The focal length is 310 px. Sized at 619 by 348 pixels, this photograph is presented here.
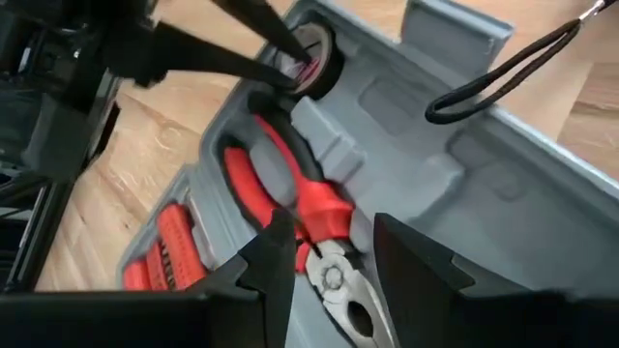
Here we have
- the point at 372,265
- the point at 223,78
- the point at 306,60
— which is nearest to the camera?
the point at 372,265

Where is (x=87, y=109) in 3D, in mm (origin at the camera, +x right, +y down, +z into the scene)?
(-97, -28, 136)

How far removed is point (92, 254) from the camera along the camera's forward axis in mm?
355

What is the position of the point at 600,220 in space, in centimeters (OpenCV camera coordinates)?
(8.8, 1.4, 9.5)

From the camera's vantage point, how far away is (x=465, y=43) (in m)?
0.114

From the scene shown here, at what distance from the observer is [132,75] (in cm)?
13.5

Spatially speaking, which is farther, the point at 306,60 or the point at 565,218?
the point at 306,60

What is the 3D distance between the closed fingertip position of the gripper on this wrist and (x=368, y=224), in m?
0.027

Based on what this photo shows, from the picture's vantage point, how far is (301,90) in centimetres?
16.7

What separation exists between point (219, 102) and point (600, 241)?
0.239 metres

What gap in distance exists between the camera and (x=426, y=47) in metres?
0.126

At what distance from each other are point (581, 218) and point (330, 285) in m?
0.090

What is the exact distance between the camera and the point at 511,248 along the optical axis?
0.108 m

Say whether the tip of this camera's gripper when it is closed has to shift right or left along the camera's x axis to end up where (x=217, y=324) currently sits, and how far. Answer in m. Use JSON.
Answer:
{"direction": "left", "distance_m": 0.021}

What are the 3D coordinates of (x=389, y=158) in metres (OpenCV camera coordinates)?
(0.034, -0.008, 0.138)

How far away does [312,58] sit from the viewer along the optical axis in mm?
168

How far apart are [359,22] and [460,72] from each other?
56 millimetres

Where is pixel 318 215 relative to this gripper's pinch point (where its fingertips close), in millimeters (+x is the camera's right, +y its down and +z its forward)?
(-7, -1, 28)

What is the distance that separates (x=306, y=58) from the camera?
169 millimetres

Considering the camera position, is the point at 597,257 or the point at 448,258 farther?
the point at 597,257

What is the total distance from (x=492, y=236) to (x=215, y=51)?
14.0 centimetres

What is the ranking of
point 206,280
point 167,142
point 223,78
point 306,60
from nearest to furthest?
point 206,280 → point 306,60 → point 223,78 → point 167,142

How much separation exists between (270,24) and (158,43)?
0.173 feet

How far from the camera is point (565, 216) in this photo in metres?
0.101

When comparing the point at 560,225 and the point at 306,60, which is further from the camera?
the point at 306,60

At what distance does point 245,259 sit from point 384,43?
114 millimetres

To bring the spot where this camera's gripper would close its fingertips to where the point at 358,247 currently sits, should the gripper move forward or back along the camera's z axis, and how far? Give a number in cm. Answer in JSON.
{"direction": "forward", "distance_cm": 2.4}
